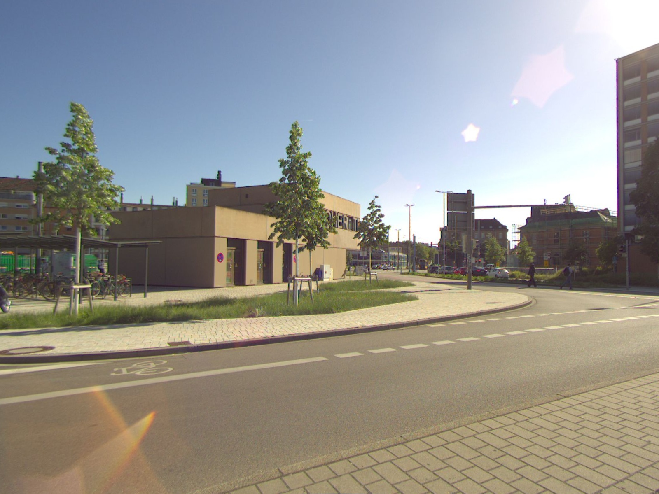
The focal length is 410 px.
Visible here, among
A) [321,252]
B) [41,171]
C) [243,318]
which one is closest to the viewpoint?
[243,318]

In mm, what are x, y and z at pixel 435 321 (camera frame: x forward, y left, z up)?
(10029, -2658, -1782)

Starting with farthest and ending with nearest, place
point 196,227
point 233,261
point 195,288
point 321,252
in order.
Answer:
point 321,252, point 233,261, point 196,227, point 195,288

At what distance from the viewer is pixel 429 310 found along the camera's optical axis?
1144 cm

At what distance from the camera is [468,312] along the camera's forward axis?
38.3 ft

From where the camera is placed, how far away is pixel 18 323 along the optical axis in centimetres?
1021

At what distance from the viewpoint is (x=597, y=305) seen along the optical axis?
1338cm

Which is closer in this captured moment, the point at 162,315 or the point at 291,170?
the point at 162,315

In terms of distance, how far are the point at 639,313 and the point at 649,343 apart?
5.34 meters

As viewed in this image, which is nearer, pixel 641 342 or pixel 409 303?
pixel 641 342

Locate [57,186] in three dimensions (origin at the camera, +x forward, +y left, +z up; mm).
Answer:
(11624, 7620, 1629)

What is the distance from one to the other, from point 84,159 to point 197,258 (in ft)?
42.2

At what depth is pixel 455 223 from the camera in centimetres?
2618

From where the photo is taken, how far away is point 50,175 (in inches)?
440

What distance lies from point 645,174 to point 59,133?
53737 millimetres

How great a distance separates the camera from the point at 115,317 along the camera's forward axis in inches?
429

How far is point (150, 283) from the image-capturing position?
81.9ft

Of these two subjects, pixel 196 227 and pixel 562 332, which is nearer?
pixel 562 332

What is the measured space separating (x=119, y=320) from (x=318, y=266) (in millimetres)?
24053

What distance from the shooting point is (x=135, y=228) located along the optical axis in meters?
26.2

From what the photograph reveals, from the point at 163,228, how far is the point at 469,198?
19544 millimetres

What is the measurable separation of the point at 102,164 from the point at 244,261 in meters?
15.1

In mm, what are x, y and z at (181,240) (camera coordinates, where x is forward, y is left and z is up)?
(24547, 8862, 384)
